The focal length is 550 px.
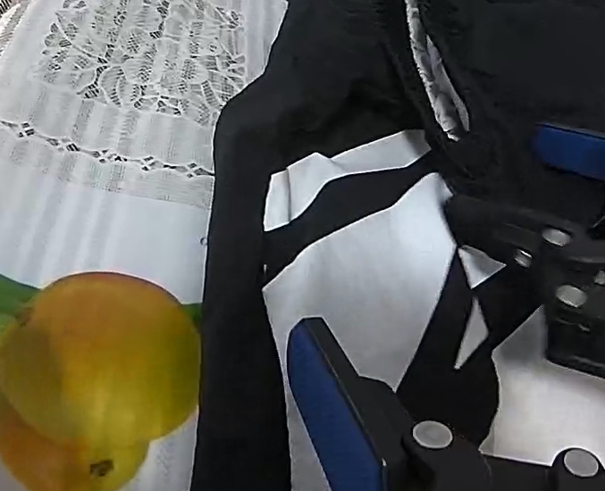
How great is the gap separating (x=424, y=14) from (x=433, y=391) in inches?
5.45

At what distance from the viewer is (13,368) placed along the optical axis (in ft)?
0.38

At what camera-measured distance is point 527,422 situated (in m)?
0.16

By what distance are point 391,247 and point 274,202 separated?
0.04 metres

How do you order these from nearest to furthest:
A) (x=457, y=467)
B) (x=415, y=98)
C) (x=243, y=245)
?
1. (x=457, y=467)
2. (x=243, y=245)
3. (x=415, y=98)

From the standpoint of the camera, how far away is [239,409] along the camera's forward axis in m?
0.12

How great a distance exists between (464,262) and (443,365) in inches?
1.62

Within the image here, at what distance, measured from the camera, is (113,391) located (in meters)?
0.12

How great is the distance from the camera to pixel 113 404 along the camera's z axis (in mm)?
124

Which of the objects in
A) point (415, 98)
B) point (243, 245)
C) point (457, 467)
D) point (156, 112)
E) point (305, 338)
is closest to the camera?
point (457, 467)

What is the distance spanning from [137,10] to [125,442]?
15.9cm

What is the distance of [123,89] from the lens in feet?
0.56

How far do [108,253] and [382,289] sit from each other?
0.247 ft

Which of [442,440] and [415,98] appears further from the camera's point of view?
[415,98]

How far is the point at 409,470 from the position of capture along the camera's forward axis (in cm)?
8.0

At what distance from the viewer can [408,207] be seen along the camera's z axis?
0.18 metres

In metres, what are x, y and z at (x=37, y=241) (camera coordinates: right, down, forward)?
(-0.070, 0.000, 0.134)

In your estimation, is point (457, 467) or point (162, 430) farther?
point (162, 430)

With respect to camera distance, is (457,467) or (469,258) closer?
(457,467)

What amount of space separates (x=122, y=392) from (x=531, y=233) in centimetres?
11.8

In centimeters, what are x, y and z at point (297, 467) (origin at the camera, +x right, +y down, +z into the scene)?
(0.1, 4.9, 11.7)

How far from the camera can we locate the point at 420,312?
0.15 metres

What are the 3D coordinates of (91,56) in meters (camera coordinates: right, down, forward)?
(-0.071, -0.066, 0.172)
